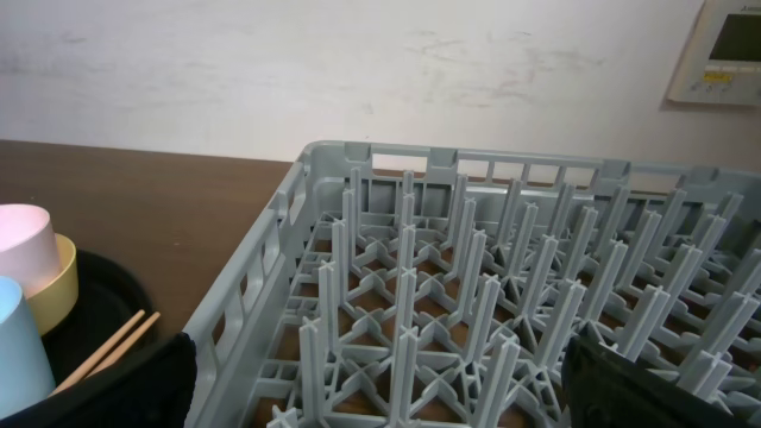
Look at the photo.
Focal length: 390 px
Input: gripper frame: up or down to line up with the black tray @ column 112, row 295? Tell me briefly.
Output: Go down.
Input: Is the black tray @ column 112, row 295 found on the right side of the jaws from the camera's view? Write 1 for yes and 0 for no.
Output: 0
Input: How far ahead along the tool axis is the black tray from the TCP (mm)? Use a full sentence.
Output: To be level with the black tray, the gripper must still advance 207 mm.
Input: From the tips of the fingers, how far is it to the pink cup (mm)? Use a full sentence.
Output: The distance from the fingertips to the pink cup is 307 mm.
